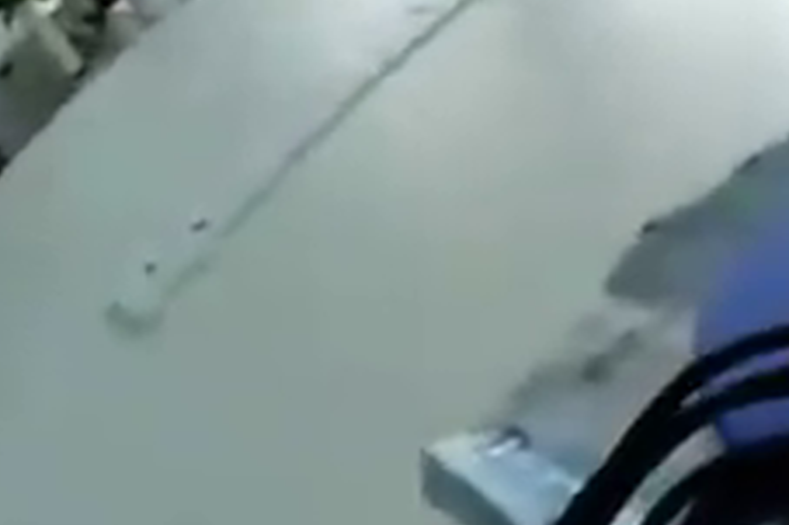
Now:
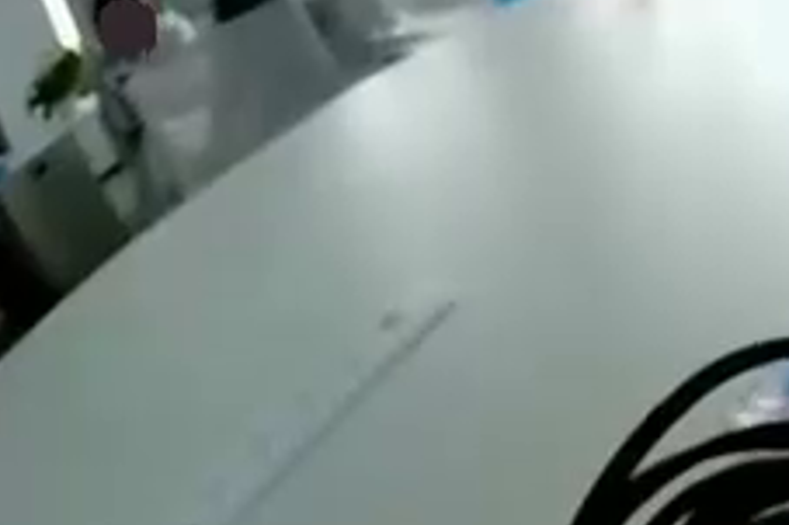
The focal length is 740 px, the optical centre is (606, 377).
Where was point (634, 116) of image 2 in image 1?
out of view
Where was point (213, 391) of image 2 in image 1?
[220, 118]
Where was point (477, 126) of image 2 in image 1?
out of view
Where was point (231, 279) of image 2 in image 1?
[228, 41]
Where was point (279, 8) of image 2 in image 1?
out of view
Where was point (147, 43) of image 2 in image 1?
out of view
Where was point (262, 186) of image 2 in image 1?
out of view
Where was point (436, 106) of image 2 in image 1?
out of view
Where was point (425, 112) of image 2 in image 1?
out of view
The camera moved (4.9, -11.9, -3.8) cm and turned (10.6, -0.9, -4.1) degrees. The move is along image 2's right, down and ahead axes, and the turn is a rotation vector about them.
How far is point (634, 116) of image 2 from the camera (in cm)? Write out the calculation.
Match in image 1: out of view, so can't triangulate
Estimated depth ≈ 66.6 cm
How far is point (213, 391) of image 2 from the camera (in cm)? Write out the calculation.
Match in image 1: (220, 118)
Lens distortion: too large to triangulate
Estimated depth ≈ 49.0 cm
